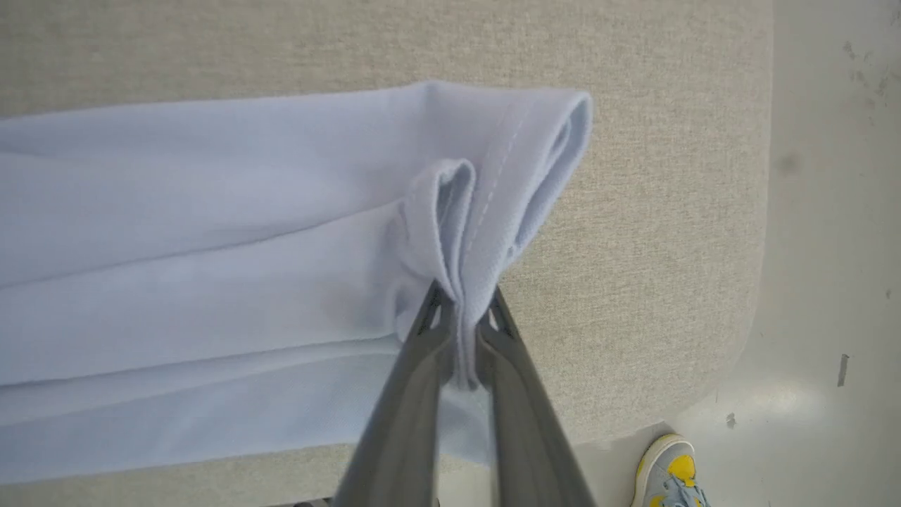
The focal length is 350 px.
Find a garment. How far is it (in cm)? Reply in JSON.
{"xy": [210, 246], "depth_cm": 11.9}
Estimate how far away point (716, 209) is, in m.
0.18
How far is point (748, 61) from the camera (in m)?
0.18
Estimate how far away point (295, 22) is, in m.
0.12
